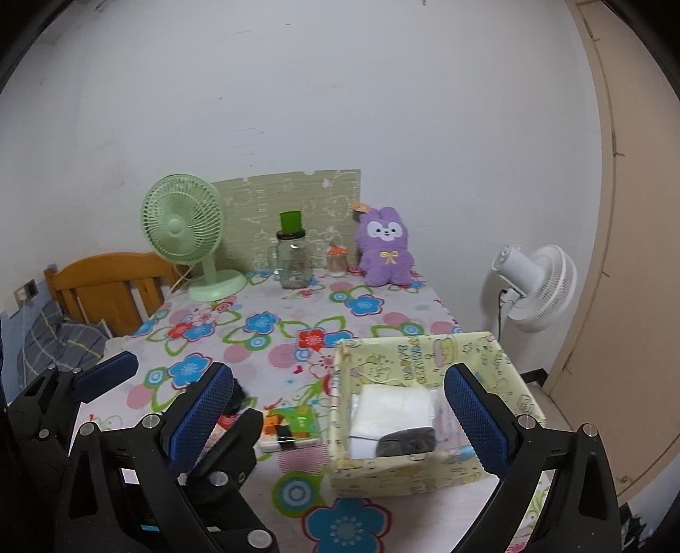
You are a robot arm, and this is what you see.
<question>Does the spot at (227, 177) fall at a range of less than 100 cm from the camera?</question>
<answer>yep</answer>
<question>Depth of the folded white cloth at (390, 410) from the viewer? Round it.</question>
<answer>Estimated at 27 cm.</answer>
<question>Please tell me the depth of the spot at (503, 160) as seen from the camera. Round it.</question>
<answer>About 64 cm from the camera.</answer>
